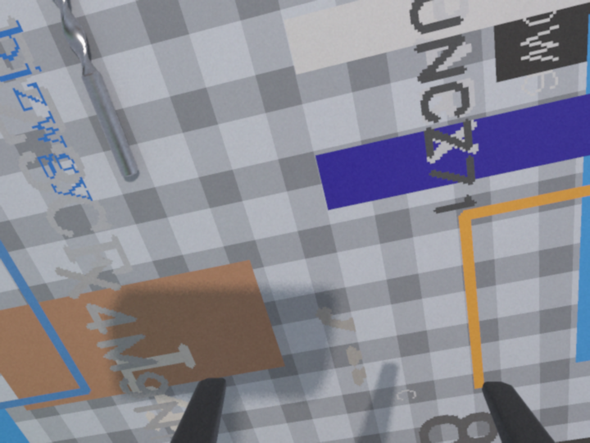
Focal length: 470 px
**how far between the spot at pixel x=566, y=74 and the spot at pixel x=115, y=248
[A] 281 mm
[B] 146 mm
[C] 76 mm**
[B]

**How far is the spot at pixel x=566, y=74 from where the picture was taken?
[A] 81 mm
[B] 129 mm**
[B]

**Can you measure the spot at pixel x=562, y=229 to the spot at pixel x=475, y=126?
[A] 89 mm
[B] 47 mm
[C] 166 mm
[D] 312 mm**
[B]

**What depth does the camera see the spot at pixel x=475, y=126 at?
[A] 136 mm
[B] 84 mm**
[A]

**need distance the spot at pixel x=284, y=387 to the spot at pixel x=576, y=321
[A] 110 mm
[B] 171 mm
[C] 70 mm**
[A]

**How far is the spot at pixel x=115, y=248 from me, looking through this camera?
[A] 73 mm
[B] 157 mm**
[B]

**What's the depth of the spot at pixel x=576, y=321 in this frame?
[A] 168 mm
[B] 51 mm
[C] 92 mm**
[A]

